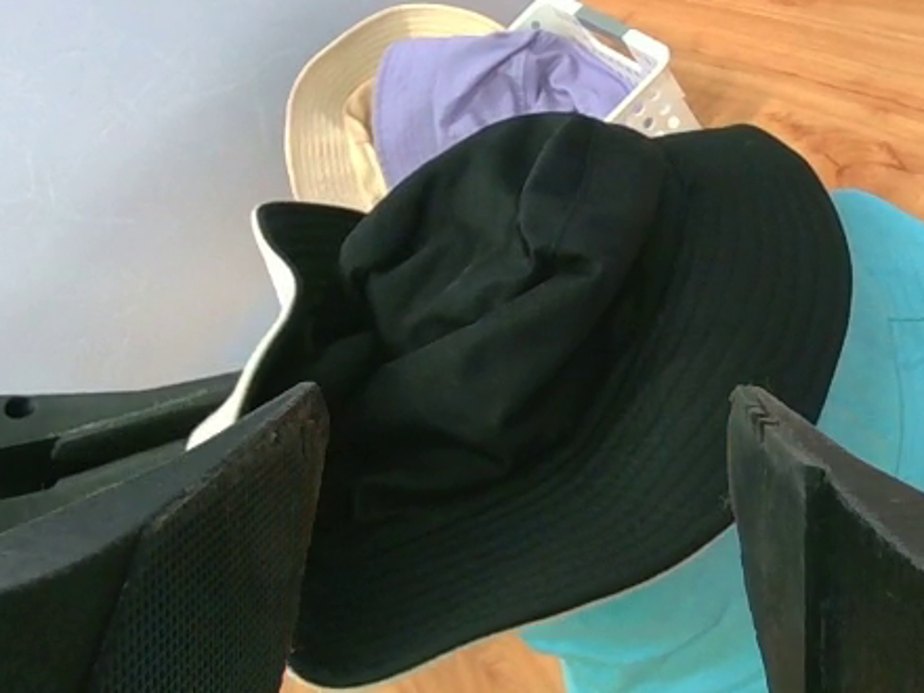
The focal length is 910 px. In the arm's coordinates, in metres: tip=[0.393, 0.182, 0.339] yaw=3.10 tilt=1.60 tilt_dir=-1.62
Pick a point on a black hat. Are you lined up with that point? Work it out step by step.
Black hat: at (595, 276)
Going straight down, the gripper lands: below the picture
Error right in the picture ≈ -0.012 m
Error up in the picture ≈ 0.072 m
Picture right, in the arm's axes = (cos(yaw), sin(yaw)) = (cos(3.10), sin(3.10)) = (-0.999, 0.042)
Picture up, in the arm's axes = (-sin(yaw), cos(yaw)) = (-0.042, -0.999)
Move = error right × picture right + error up × picture up = -0.012 × (-0.999, 0.042) + 0.072 × (-0.042, -0.999) = (0.009, -0.072) m
Target = tip + move = (0.393, 0.182) + (0.009, -0.072) = (0.402, 0.110) m
Length of the move = √(0.009² + (-0.072)²) = 0.073 m
Lined up (within 0.02 m)? 0.073 ≥ 0.02, so no
